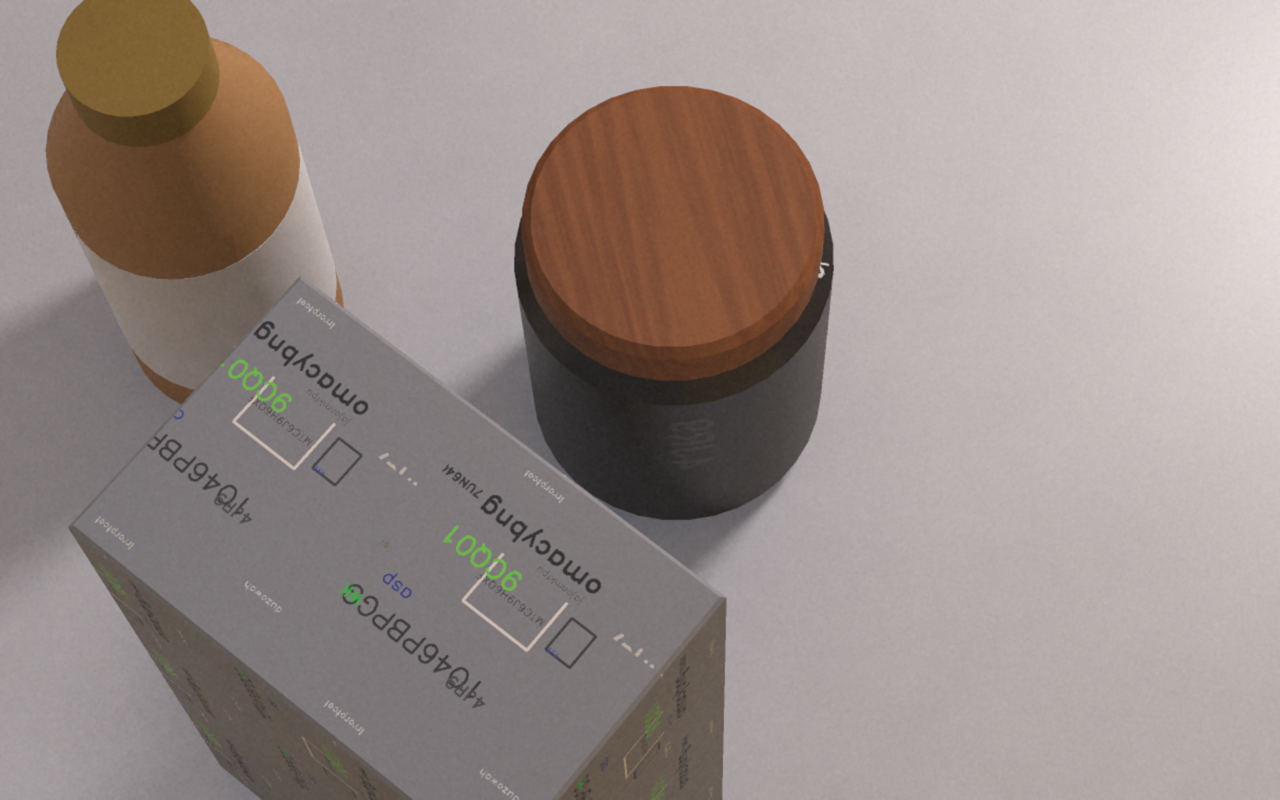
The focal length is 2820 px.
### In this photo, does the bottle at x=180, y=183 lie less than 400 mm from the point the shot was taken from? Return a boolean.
false

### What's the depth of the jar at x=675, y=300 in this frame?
roughly 565 mm

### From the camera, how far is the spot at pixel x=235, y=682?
roughly 491 mm

